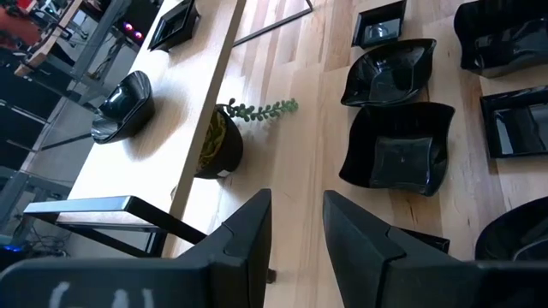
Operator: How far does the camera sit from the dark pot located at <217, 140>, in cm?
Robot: 35.8 centimetres
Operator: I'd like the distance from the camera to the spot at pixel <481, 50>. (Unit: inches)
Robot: 11.2 inches
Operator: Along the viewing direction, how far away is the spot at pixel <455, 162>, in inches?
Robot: 9.9 inches
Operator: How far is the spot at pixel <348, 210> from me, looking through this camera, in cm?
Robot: 8.7 centimetres
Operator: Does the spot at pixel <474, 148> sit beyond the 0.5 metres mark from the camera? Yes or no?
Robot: no
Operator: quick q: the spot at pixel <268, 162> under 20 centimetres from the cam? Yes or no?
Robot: no
